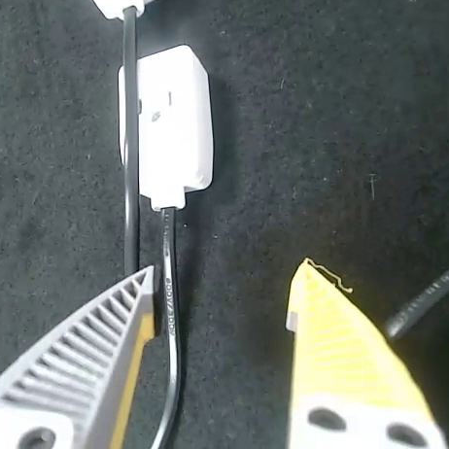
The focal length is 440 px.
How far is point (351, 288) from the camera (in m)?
0.137
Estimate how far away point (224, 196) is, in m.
0.159
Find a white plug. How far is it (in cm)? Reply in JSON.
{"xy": [176, 147], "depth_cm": 15.0}
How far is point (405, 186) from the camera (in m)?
0.138
